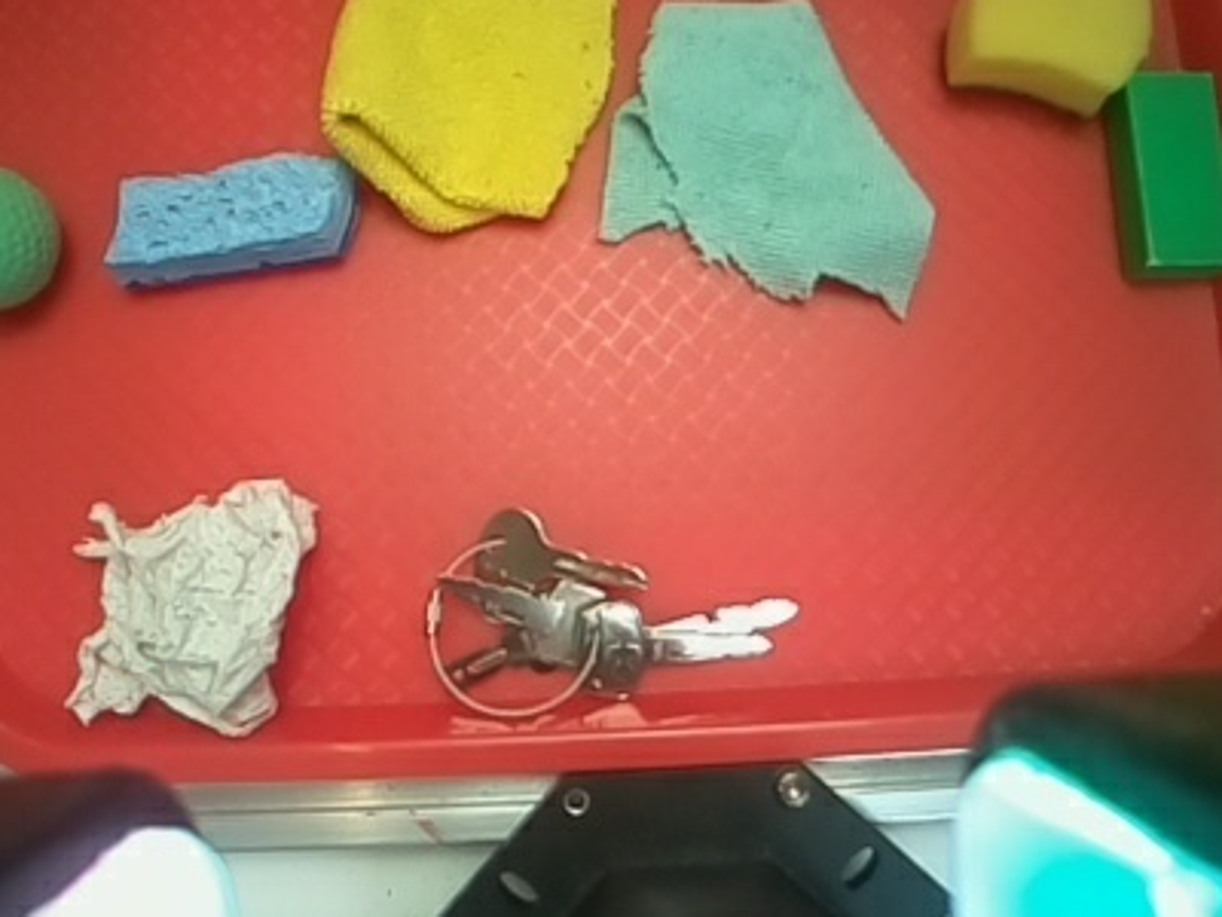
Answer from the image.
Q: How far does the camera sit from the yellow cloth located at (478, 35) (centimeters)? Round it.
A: 29cm
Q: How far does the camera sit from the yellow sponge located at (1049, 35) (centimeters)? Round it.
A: 28cm
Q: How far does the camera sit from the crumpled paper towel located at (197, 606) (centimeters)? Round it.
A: 25cm
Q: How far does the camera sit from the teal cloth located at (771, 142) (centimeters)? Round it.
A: 29cm
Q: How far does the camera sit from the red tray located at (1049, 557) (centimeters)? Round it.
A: 29cm
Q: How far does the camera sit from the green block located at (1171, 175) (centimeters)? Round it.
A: 29cm
